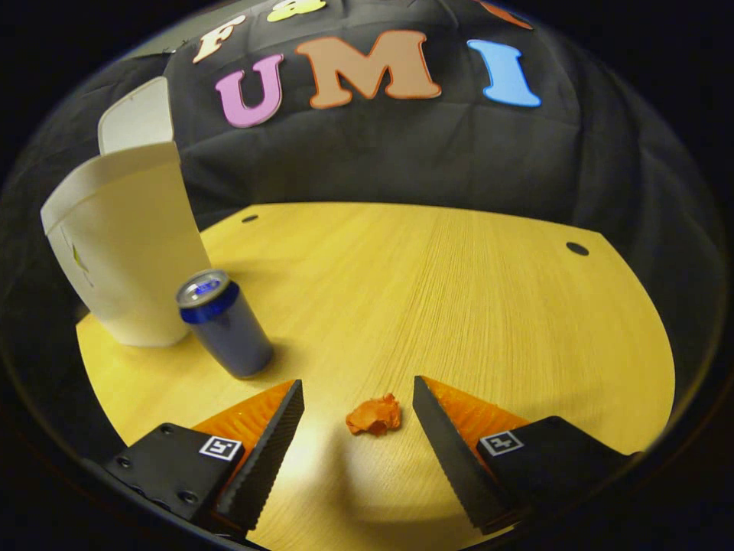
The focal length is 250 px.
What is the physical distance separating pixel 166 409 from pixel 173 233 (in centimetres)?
23.8

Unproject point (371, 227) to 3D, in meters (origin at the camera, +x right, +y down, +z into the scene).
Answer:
(0.011, -0.111, 0.505)

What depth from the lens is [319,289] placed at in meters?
0.324

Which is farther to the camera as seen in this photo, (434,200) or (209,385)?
(434,200)

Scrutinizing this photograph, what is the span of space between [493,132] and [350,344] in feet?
2.249

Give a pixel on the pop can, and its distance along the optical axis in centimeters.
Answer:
[225,325], 16.5 centimeters

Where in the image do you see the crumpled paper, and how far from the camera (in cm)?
(374, 415), 15.3 cm

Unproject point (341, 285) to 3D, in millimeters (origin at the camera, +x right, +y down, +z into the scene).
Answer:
(-33, 14, 330)

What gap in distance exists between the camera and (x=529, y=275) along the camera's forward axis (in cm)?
32.0

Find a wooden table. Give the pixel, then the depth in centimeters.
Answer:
(449, 291), 30.1 centimeters

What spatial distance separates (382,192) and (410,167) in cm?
11.6

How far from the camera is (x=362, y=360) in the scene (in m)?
0.217

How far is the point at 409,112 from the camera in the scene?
0.534m

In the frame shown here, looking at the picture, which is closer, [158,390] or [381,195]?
[158,390]

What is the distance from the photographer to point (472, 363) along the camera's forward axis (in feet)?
0.662

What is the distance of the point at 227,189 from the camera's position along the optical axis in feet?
2.535

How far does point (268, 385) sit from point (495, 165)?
73.3cm

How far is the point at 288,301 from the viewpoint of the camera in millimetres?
307

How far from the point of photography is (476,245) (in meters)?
0.412

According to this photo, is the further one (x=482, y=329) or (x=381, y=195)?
(x=381, y=195)
